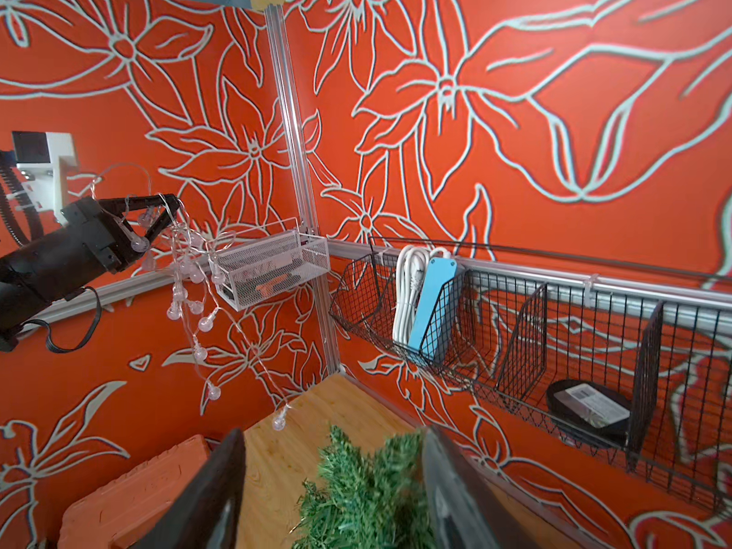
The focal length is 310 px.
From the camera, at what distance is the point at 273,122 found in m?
0.766

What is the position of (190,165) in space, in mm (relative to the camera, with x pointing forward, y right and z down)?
(649, -397, -229)

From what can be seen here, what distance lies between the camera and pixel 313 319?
37.58 inches

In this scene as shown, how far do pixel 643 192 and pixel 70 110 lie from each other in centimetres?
87.2

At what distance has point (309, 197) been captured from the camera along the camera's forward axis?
2.749ft

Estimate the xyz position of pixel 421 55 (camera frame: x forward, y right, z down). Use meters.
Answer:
(0.496, 0.085, -0.327)

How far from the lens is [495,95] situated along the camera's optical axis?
0.441 m

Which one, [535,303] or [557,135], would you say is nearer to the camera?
[557,135]

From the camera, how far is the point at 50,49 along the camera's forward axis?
468 mm

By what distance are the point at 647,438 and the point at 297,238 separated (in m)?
0.745

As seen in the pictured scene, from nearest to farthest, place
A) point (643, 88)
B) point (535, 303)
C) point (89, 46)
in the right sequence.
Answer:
1. point (643, 88)
2. point (535, 303)
3. point (89, 46)

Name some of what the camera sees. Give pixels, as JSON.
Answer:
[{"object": "tree", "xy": [363, 494]}, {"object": "white mesh basket", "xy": [314, 252]}, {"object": "string lights", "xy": [200, 323]}]

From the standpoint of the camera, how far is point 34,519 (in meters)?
0.555

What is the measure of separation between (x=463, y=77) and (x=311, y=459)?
74.8 cm

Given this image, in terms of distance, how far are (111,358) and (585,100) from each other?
90.0cm

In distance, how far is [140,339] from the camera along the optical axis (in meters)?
0.638

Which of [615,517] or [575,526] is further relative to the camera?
[575,526]

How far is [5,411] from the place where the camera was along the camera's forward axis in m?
0.504
